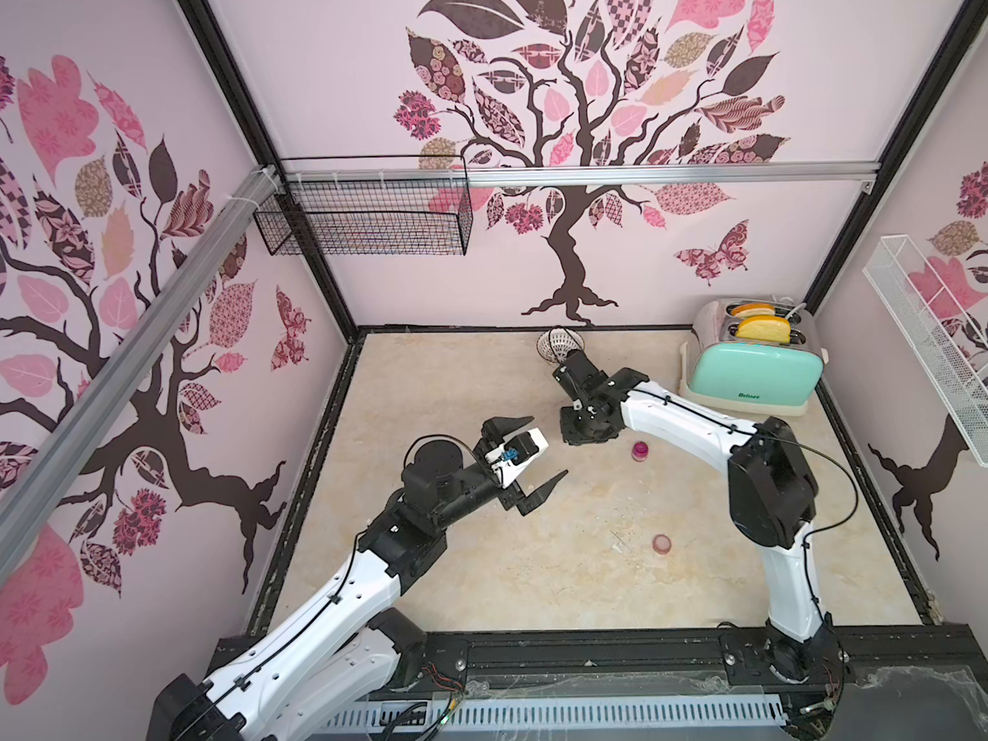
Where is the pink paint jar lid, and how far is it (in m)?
(662, 543), 0.876 m
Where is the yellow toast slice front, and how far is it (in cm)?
(766, 328), 95.5 cm
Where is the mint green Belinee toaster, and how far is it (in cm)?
(762, 355), 95.3 cm
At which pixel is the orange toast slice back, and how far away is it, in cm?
(747, 309), 97.8 cm
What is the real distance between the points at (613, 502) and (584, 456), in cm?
11.5
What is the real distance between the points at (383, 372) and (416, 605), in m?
0.555
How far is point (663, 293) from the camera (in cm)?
121.8
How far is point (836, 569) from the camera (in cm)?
85.1
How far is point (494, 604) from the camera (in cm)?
82.0
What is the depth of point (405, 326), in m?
1.248
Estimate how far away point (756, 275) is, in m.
1.164
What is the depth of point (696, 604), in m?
0.813
